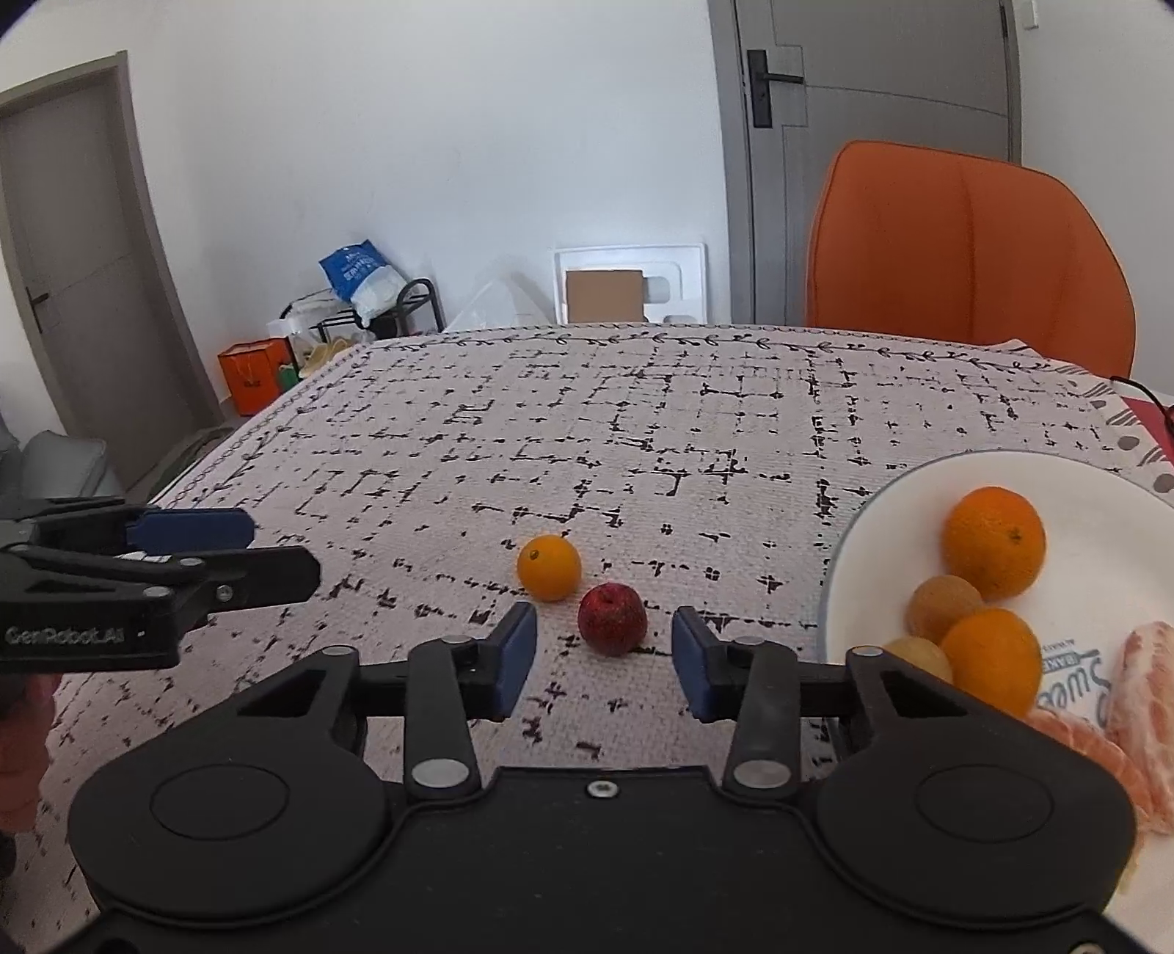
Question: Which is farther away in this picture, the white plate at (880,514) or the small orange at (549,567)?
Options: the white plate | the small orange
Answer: the small orange

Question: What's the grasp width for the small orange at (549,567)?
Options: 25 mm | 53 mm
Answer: 25 mm

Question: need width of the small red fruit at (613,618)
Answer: 24 mm.

